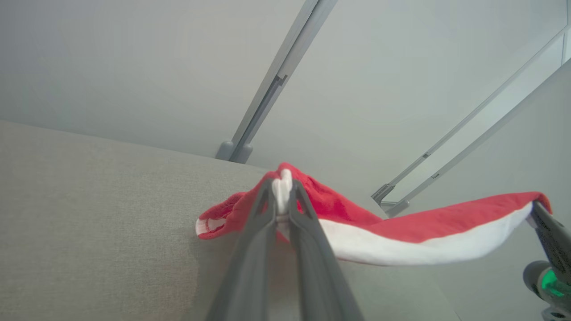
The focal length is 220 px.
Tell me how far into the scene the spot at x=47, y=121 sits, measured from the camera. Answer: 46.6 cm.
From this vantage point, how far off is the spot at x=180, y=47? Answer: 46.7 cm.
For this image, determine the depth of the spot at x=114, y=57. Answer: 43.4 cm.
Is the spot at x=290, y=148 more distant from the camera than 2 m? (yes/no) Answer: No.
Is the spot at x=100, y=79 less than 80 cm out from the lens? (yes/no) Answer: Yes.
